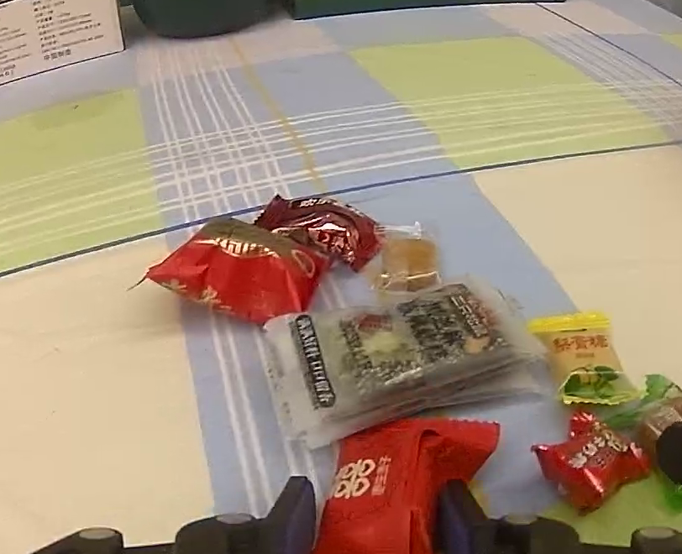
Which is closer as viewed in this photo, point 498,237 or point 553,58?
point 498,237

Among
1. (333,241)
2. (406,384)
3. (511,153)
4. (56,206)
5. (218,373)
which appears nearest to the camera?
(406,384)

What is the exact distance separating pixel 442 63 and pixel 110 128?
0.726ft

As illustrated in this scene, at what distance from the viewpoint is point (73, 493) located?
0.576ft

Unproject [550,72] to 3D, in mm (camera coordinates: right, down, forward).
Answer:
(143, -145, 404)

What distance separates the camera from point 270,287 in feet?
0.693

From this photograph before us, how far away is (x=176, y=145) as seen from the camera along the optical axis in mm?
331

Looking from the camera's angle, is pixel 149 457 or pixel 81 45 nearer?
pixel 149 457

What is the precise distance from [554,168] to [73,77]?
0.344 m

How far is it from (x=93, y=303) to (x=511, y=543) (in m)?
0.196

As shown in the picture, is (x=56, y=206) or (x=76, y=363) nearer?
(x=76, y=363)

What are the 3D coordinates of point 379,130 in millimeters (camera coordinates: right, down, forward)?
(20, -80, 336)

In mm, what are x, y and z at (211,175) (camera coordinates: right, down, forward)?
(-64, -51, 305)

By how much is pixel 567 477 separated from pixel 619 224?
15.6cm

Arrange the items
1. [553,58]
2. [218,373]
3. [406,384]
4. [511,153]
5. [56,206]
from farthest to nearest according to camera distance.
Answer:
1. [553,58]
2. [511,153]
3. [56,206]
4. [218,373]
5. [406,384]

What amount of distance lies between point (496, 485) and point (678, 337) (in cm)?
10.4

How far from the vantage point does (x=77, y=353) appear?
0.722ft

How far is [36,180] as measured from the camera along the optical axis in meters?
0.313

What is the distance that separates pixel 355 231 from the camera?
0.252 meters

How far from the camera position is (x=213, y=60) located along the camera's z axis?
1.398 feet

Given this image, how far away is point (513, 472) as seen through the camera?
0.179m

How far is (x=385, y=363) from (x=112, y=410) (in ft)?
0.309

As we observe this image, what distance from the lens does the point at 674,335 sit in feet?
0.723
